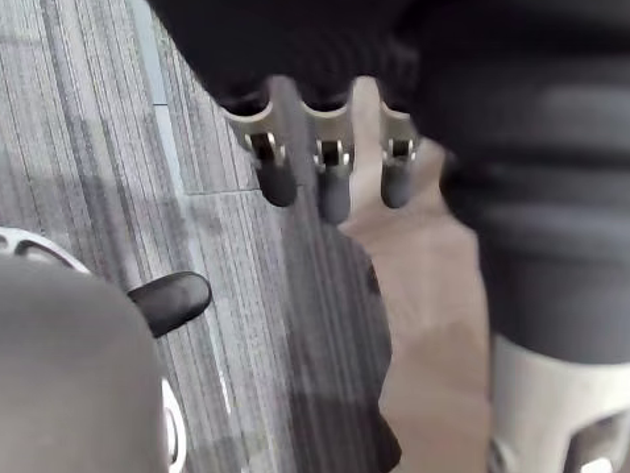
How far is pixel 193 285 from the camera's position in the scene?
0.51m

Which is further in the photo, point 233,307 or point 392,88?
point 233,307

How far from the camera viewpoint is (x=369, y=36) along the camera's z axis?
0.07 metres

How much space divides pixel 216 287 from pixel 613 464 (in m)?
0.59

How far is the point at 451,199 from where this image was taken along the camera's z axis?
0.211 ft

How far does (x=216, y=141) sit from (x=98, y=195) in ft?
0.58

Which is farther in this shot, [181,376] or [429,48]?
[181,376]

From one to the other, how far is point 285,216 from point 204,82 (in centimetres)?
56.2

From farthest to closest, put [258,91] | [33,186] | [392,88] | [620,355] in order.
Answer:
[33,186]
[258,91]
[392,88]
[620,355]

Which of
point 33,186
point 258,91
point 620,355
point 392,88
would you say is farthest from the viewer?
point 33,186

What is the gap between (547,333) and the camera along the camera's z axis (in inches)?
2.20

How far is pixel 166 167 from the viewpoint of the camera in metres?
0.61

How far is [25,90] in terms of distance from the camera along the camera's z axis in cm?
57.2

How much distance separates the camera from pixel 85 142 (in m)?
0.59

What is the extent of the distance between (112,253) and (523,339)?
0.60m

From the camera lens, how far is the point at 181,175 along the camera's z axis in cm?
61.5

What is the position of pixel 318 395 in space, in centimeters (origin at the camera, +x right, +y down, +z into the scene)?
(0.5, 26.2, 63.6)

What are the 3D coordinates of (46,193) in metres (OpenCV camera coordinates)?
(-0.337, -0.052, 0.564)

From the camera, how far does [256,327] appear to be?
62.4cm

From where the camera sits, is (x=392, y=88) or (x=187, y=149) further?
(x=187, y=149)

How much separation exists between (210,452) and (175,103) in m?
0.51

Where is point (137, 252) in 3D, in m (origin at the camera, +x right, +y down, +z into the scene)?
(-0.241, 0.024, 0.587)

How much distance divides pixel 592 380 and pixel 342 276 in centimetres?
62.8
